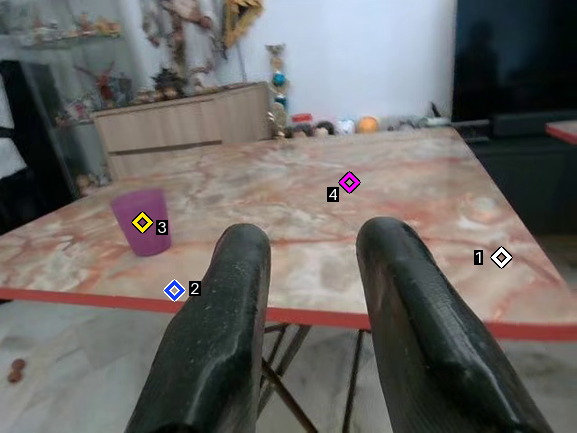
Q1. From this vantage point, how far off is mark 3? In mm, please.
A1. The depth of mark 3 is 484 mm.

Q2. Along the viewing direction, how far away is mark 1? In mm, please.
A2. The camera is separated from mark 1 by 391 mm.

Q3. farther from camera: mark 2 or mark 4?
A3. Between mark 2 and mark 4, the object deeper in the scene is mark 4.

